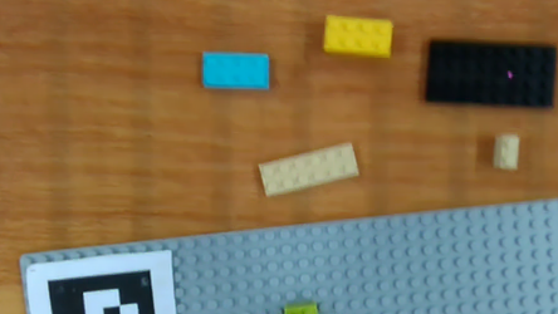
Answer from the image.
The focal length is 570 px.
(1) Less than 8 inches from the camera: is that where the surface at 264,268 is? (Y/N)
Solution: N
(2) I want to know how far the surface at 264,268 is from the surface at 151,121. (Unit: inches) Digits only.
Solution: 3.7
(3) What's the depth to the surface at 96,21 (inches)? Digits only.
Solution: 11.4
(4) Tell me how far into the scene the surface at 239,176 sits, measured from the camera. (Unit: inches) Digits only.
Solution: 11.4
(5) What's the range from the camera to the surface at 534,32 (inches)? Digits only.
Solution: 11.4
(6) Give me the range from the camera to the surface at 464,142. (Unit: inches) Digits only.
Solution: 11.4
